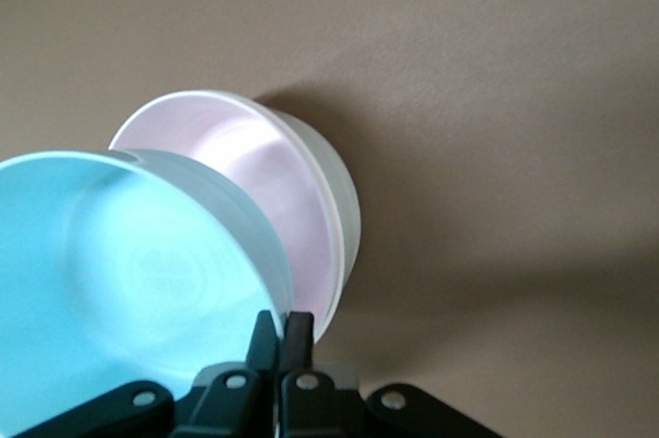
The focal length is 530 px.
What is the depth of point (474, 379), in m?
0.224
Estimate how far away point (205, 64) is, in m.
0.267
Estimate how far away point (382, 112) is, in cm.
22.9
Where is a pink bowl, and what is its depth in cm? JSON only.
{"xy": [241, 160], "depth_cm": 24.7}
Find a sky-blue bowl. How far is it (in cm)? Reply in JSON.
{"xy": [89, 280], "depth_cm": 19.3}
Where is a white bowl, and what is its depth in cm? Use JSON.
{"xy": [343, 196], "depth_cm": 21.4}
